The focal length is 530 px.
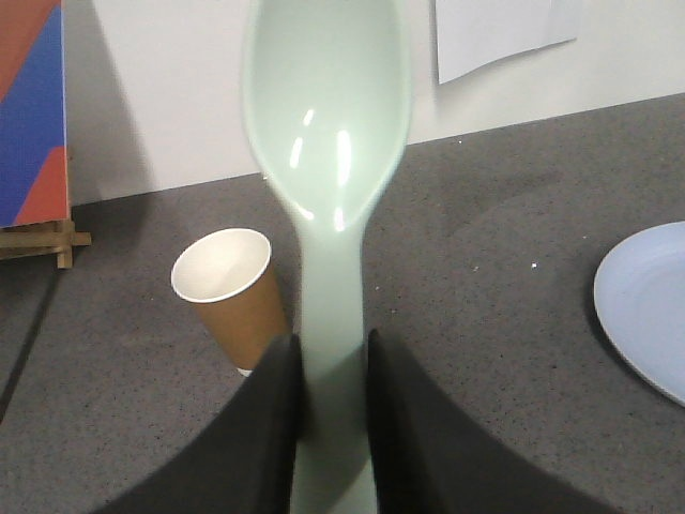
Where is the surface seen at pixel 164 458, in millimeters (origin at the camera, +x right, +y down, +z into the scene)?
(-151, 200, 476)

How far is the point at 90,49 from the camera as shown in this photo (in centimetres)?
68.7

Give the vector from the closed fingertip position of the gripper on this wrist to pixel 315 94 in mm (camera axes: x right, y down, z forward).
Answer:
(-5, -65, 10)

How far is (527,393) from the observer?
45.6 cm

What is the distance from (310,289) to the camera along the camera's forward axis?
116 millimetres

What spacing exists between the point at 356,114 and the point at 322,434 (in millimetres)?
74

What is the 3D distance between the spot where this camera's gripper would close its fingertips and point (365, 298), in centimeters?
45.6

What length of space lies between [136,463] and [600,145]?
658 mm

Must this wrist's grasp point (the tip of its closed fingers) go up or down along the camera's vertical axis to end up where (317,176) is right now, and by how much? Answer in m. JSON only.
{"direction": "up", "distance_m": 0.044}

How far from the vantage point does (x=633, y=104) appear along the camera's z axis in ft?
2.469

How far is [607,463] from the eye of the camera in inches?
15.81

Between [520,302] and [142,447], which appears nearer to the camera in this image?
[142,447]

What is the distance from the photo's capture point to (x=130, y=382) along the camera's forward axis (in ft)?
1.803

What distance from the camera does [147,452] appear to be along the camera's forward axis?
0.485 metres

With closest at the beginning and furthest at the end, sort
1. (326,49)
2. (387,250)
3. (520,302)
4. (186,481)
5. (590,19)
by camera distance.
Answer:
(186,481)
(326,49)
(520,302)
(387,250)
(590,19)

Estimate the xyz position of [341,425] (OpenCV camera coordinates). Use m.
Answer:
(0.002, 0.037, 0.104)

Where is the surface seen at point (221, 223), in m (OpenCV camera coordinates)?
(-0.155, -0.017, 0.732)

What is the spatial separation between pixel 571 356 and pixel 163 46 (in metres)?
0.597

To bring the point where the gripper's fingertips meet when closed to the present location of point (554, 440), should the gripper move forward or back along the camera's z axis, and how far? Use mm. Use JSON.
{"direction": "forward", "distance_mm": 302}

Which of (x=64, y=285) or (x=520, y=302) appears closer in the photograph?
(x=520, y=302)

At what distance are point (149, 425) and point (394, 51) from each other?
1.567ft

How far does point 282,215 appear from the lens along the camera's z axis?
71.5 cm

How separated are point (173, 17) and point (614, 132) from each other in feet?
1.950

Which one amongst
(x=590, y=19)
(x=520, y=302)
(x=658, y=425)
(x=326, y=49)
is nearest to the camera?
(x=326, y=49)

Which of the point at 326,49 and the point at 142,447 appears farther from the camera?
the point at 142,447

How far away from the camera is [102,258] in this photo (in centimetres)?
72.3

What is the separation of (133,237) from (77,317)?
14.6cm
